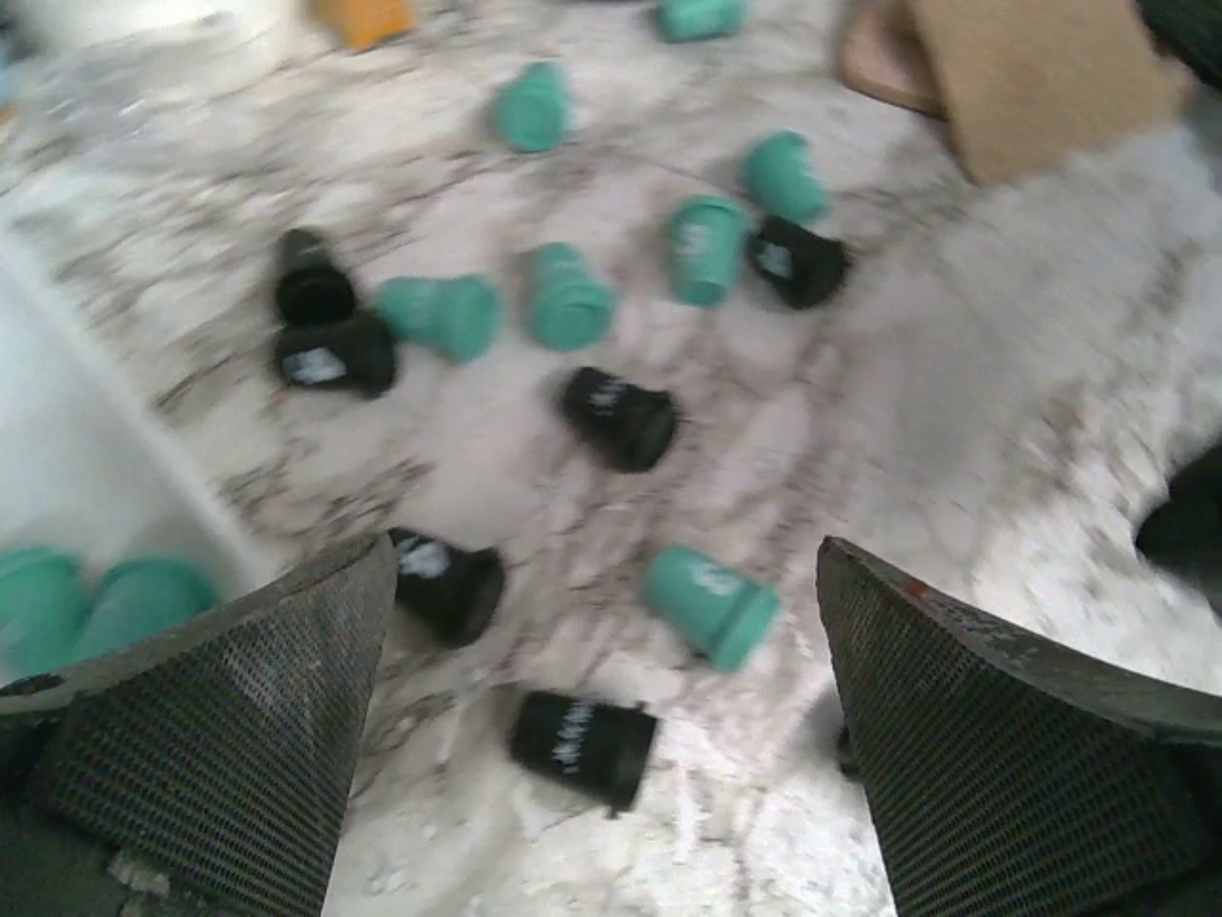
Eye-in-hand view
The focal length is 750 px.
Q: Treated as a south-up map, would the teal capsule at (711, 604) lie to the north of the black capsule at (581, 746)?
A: no
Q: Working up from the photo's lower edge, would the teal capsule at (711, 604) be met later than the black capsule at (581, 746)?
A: yes
